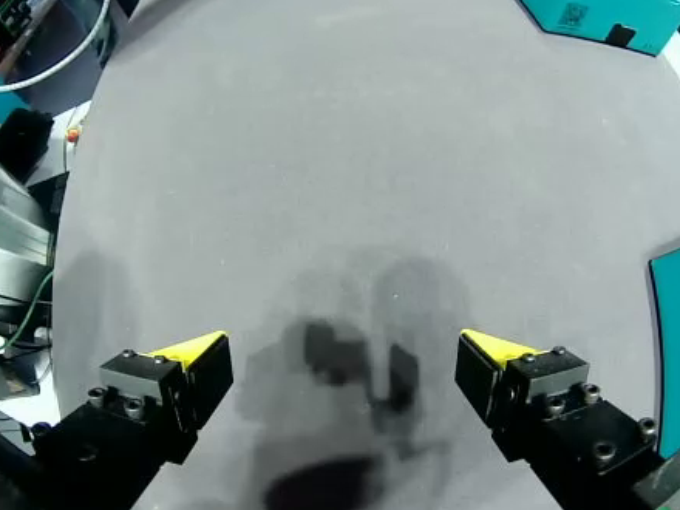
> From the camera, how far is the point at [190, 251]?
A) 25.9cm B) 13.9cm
A)
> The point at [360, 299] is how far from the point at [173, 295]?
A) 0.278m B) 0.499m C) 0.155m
C)
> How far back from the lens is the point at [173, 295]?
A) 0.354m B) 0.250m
B)
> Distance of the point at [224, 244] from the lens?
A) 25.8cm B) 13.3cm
A)
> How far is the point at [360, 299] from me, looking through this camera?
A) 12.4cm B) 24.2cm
B)
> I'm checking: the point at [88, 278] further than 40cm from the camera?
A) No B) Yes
A)
